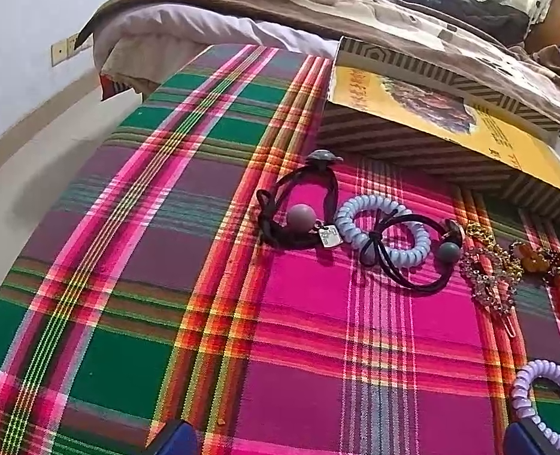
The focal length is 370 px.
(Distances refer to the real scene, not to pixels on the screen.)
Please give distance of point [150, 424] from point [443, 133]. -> 32.8 centimeters
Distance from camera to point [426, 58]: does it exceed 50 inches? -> Nope
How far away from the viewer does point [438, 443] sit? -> 11.8 centimeters
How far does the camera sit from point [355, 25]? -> 80.4 centimeters
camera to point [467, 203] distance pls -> 24.7 centimeters
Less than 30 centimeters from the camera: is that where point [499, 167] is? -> Yep
